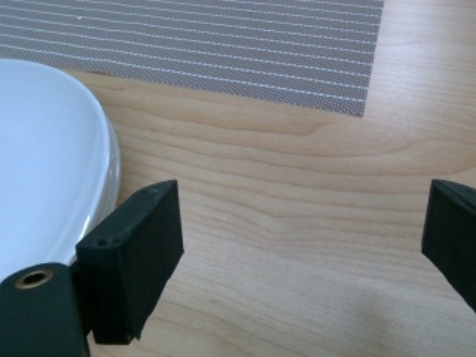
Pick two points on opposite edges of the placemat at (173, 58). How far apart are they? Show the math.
Actual span: about 26.9 cm
Edge pixels: (8, 58), (372, 58)
Span in pixels = 372 - 8 = 364 px
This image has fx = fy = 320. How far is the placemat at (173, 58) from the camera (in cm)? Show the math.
Distance = focal length * actual span / span in pixels = 320 * 26.9 / 364 = 23.6 cm
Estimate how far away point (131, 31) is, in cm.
25.5
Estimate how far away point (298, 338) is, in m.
0.123
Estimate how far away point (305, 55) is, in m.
0.226
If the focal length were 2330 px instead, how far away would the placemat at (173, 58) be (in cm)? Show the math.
Distance = focal length * actual span / span in pixels = 2330 * 26.9 / 364 = 172.2 cm
